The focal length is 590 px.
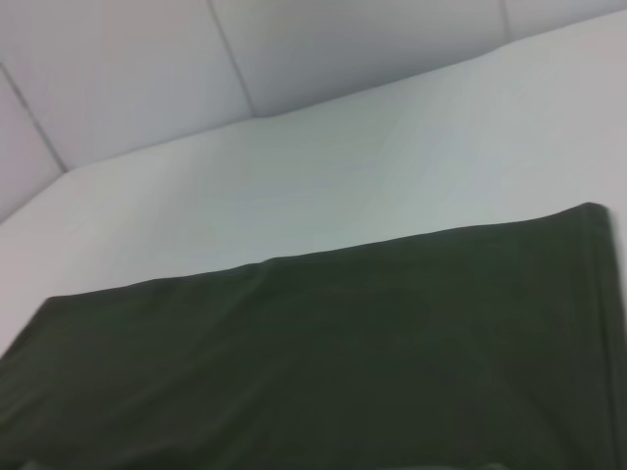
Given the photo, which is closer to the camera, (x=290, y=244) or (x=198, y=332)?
(x=198, y=332)

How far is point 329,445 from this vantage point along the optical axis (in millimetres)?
329

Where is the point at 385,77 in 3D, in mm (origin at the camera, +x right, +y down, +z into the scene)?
(100, -240, 898)

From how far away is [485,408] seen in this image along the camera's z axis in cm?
31.0

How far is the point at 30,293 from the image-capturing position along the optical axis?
2.261 feet

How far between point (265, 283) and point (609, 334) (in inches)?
10.81

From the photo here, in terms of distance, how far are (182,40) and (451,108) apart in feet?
1.516

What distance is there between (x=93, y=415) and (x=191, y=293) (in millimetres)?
142

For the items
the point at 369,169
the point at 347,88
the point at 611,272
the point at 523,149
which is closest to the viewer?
the point at 611,272

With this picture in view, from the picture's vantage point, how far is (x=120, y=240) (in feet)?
2.395

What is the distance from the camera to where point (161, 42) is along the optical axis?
94.8 centimetres

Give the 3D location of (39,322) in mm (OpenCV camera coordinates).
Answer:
(-283, 87, 608)

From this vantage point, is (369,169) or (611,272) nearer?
(611,272)

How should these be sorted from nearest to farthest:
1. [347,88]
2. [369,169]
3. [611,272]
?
1. [611,272]
2. [369,169]
3. [347,88]

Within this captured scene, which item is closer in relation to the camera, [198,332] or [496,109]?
[198,332]

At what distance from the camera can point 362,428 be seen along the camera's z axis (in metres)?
0.330

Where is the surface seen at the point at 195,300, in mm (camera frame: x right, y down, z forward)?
(-110, 56, 530)

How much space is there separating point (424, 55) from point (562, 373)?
2.133ft

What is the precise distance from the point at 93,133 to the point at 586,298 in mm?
941

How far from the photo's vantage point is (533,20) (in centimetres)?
81.0

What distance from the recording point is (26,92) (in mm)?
1053

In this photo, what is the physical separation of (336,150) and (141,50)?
43.2 centimetres

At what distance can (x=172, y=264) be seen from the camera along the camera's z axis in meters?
0.613
